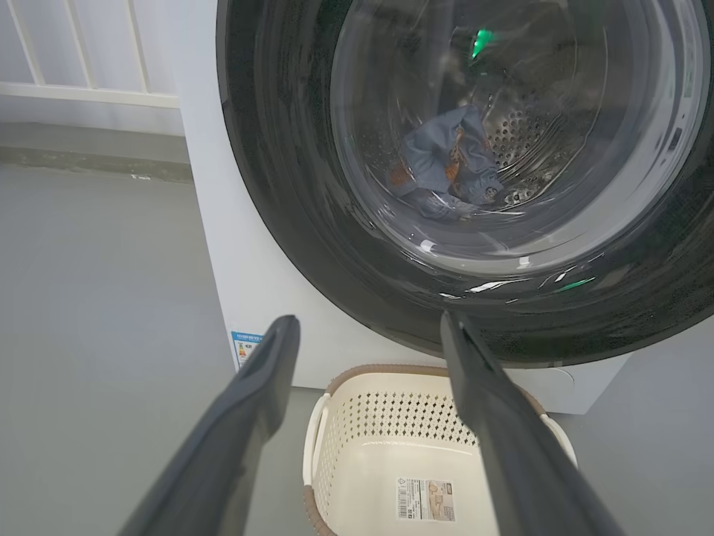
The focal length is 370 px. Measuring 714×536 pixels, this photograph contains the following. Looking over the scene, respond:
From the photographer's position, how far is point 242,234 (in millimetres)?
398

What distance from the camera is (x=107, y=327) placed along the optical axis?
62.9cm

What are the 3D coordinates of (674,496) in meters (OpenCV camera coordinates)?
(0.437, 0.317, 0.459)

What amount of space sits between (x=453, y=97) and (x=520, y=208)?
0.14 m

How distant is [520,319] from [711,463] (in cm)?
45.6

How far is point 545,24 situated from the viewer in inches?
11.74

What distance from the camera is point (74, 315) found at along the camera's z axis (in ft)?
2.10

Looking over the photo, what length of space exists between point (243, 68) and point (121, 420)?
48.8 centimetres

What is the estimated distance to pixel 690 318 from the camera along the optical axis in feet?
0.93

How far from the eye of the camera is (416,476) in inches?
18.95

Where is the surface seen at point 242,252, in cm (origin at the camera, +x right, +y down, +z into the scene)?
(-12.7, -1.7, 41.3)

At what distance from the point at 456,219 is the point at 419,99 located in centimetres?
13.9

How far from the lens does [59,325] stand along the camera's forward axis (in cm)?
61.9

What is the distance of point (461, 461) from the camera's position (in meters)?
0.50

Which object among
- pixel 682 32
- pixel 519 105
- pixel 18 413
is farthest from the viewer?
pixel 18 413

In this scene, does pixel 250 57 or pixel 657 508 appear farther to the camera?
pixel 657 508

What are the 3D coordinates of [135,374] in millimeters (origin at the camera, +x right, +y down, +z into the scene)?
(-334, 161, 567)

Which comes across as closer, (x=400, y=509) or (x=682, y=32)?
(x=682, y=32)

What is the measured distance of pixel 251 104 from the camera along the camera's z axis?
0.981ft

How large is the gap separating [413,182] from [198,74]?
23.8 centimetres

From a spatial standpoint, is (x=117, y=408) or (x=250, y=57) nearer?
(x=250, y=57)

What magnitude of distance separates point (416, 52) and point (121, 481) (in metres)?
0.59

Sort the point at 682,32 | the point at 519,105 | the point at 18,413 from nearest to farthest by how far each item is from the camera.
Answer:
the point at 682,32 → the point at 519,105 → the point at 18,413
